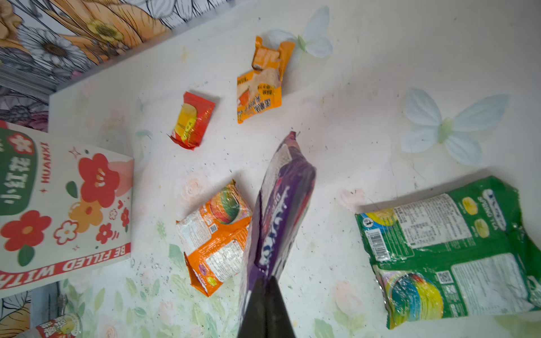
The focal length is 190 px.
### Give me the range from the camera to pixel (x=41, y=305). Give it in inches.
18.6

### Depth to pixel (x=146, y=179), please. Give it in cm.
41.7

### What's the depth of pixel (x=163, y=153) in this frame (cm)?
40.5

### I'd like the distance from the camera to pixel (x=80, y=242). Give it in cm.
31.3

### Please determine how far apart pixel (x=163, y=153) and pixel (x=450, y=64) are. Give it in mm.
491

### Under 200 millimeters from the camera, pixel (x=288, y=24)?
no

